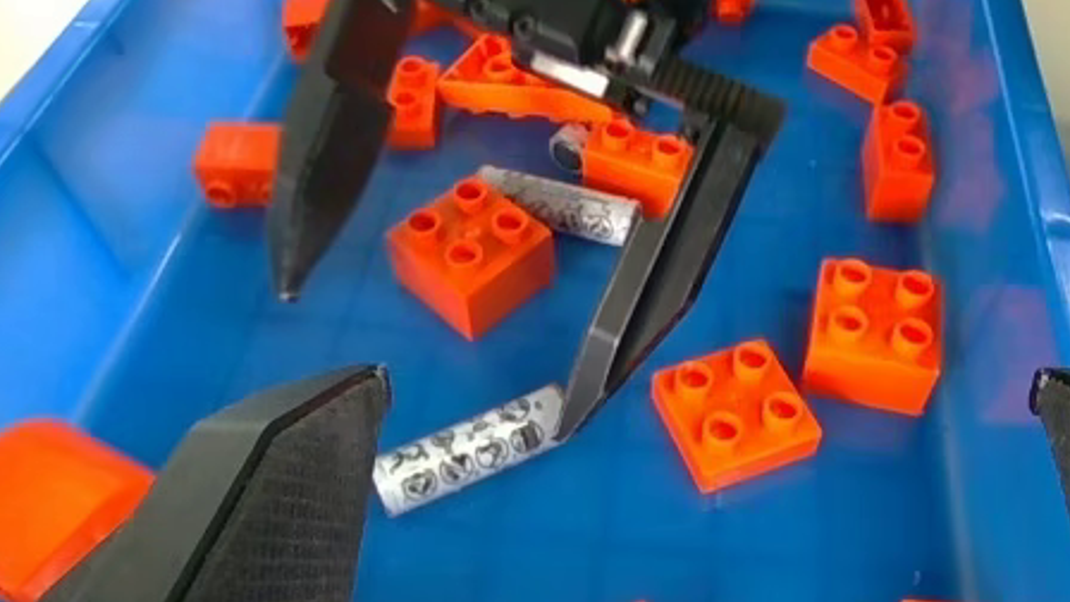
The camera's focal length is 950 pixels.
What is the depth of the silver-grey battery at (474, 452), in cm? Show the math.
Actual size ≈ 1.3 cm
Opposite edges: (462, 423), (484, 476)
Size in pixels = √((484 − 462)² + (476 − 423)²) = 57 px
Depth = focal length × actual size ÷ size in pixels = 950 × 1.3 ÷ 57 = 21.7 cm
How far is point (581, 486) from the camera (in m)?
0.217
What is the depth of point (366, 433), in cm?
9.3
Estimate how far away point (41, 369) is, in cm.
21.2
